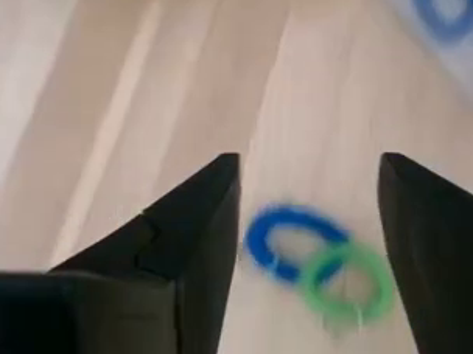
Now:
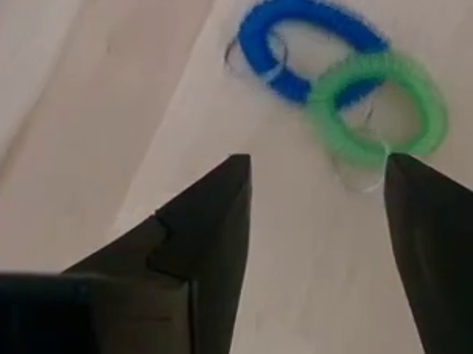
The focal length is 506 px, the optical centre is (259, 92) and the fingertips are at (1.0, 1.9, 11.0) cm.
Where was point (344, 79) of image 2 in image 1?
[321, 262]
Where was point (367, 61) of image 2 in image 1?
[333, 250]
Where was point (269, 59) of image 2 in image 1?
[268, 255]
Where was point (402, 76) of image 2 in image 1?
[360, 255]
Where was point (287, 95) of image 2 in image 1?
[282, 277]
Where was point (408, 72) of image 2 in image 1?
[362, 253]
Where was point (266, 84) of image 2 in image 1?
[268, 272]
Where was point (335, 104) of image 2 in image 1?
[317, 279]
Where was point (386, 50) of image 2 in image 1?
[347, 240]
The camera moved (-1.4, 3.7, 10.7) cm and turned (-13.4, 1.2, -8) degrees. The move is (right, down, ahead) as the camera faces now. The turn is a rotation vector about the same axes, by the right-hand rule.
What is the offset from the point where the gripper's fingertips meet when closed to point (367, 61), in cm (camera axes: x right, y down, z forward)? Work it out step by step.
In image 1: (333, 250)
Lens distortion: small
With the camera's turn undone = (333, 250) rotated by (13.4, -1.2, 8) degrees = (306, 134)
Shift in y = 134 - 61 = 73 px
Pixels from centre = 134 - 92 = 42 px
Depth = (focal length * move down - pixels from centre * move ahead) / shift = (506 * 3.7 - 42 * 10.7) / 73 = (1872.2 - 449.4) / 73 = 1422.8 / 73 = 19.5 cm
Right of the camera = (x - centre x) * depth / focal length = (367 - 259) * 19.5 / 506 = 4.2 cm
Down from the camera = (y - centre y) * depth / focal length = (61 - 92) * 19.5 / 506 = -1.2 cm
From the fingertips = (right, down, depth) - fingertips = (4.2, -1.2, 19.5) - (1.0, 1.9, 11.0) = (3.2, -3.1, 8.5) cm
Between the fingers? no
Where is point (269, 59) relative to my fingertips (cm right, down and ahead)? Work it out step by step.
In image 1: (268, 255)
Lens distortion: small
With the camera's turn undone = (268, 255) rotated by (13.4, -1.2, 8) degrees = (244, 131)
Shift in y = 131 - 59 = 72 px
Pixels from centre = 131 - 92 = 39 px
Depth = (focal length * move down - pixels from centre * move ahead) / shift = (506 * 3.7 - 39 * 10.7) / 72 = (1872.2 - 417.3) / 72 = 1454.9 / 72 = 20.2 cm
Right of the camera = (x - centre x) * depth / focal length = (269 - 259) * 20.2 / 506 = 0.4 cm
Down from the camera = (y - centre y) * depth / focal length = (59 - 92) * 20.2 / 506 = -1.3 cm
From the fingertips = (right, down, depth) - fingertips = (0.4, -1.3, 20.2) - (1.0, 1.9, 11.0) = (-0.6, -3.2, 9.2) cm
Between the fingers? no
